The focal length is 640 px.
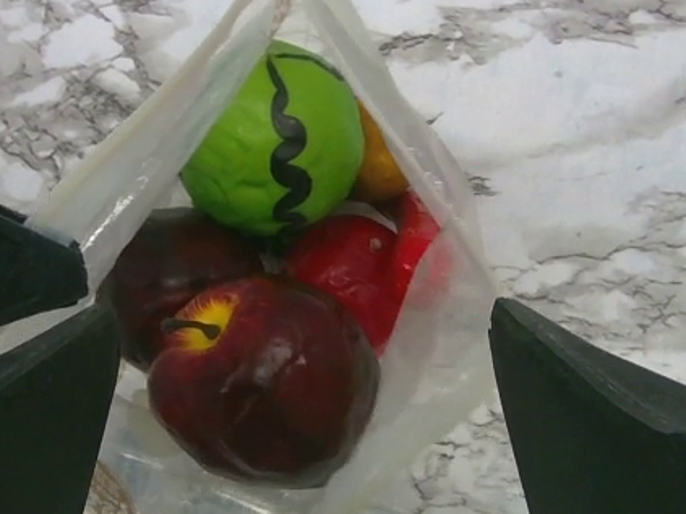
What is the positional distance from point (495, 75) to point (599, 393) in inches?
12.54

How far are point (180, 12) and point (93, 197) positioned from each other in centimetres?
29.8

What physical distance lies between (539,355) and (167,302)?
0.17m

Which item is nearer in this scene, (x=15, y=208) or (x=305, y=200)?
(x=305, y=200)

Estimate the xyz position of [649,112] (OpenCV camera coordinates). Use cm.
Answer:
(17.4, -8.2, 36.2)

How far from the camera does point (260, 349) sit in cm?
20.0

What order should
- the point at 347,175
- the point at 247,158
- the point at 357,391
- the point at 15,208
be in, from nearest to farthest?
the point at 357,391, the point at 247,158, the point at 347,175, the point at 15,208

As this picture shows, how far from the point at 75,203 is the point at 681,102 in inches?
13.22

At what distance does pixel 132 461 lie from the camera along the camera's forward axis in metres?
0.36

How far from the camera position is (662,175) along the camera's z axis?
13.94 inches

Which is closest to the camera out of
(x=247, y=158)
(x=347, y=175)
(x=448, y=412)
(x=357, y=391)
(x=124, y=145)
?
(x=124, y=145)

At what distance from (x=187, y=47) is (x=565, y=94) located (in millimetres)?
240

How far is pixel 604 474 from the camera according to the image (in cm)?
9.1

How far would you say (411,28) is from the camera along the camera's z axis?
1.286 ft

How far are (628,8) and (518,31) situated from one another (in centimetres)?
6.5

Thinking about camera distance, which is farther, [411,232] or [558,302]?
[558,302]

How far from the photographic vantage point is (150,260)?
0.25 m

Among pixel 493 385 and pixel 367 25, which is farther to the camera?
pixel 367 25

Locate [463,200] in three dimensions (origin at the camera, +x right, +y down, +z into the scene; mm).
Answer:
(68, -32, 361)

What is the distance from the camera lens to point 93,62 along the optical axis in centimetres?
42.1

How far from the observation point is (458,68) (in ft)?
1.26

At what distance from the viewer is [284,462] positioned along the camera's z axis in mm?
204

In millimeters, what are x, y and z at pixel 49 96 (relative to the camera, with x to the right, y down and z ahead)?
(-199, -109, 421)
